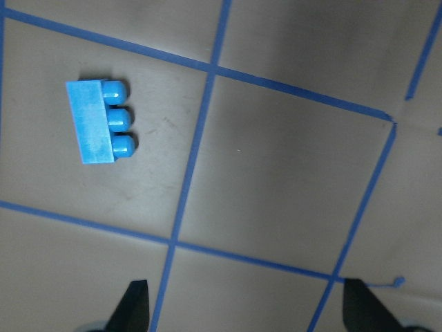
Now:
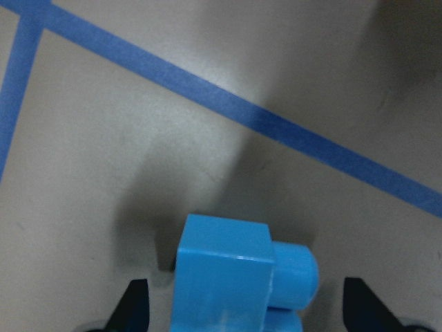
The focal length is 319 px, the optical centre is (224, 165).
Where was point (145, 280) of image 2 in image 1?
on the gripper
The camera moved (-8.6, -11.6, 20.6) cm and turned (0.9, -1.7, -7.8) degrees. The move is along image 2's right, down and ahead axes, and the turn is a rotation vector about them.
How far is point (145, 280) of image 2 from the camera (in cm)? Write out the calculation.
Match in image 1: it moves with the camera, so can't triangulate
Estimated depth ≈ 14.1 cm
